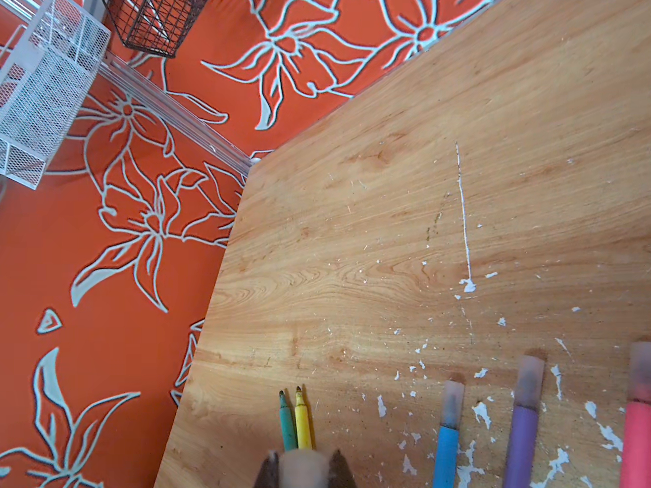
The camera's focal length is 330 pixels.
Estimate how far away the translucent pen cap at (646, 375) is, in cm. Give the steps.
True size ≈ 3.5 cm
Opposite edges: (645, 403), (649, 342)
Size in pixels = √((649 - 645)² + (403 - 342)²) = 61 px
Depth = focal length × true size / size in pixels = 330 × 3.5 / 61 = 18.9 cm
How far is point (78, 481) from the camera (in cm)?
58.7
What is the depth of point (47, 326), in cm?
58.3
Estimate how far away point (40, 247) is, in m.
0.588
